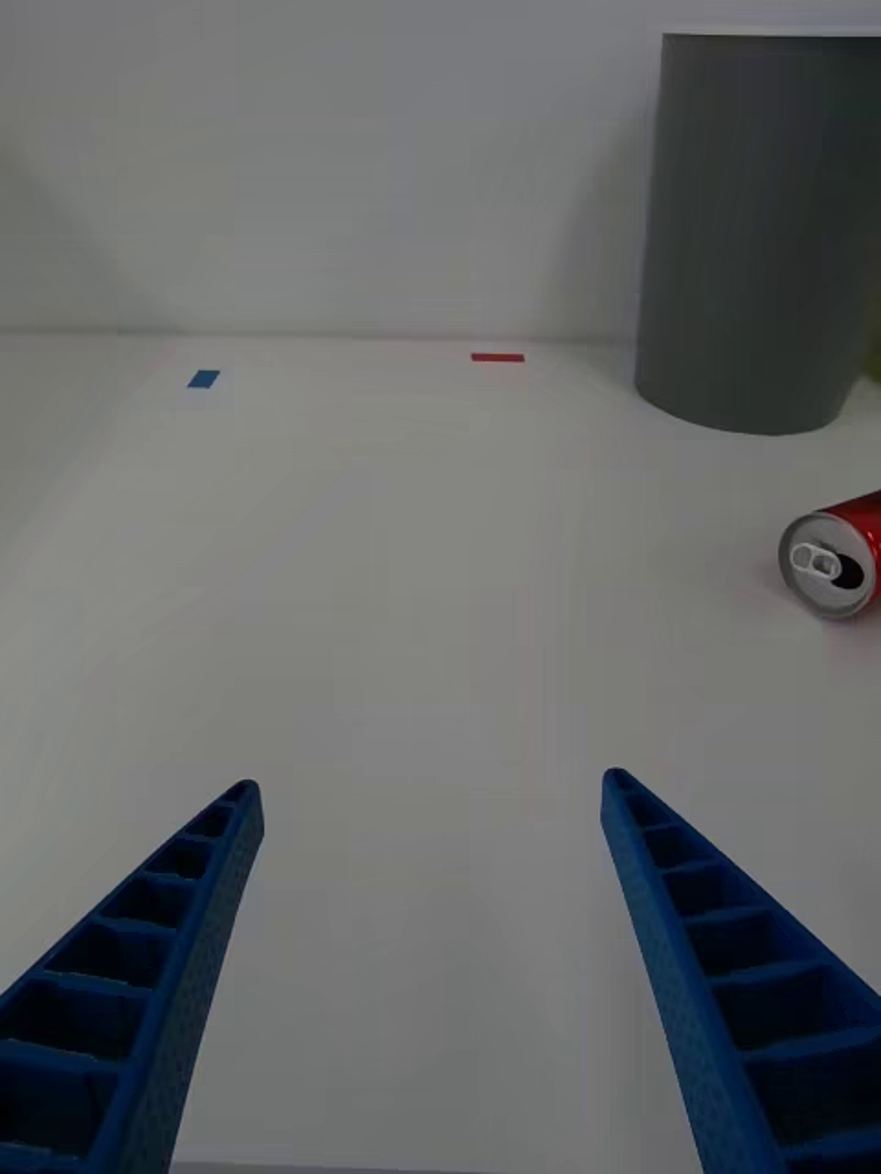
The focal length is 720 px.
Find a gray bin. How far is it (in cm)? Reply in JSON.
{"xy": [757, 230], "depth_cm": 43.2}
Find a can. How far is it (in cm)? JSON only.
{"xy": [834, 556], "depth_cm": 34.1}
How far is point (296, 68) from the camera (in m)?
0.536
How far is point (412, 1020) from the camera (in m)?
0.209
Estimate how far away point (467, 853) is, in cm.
25.2
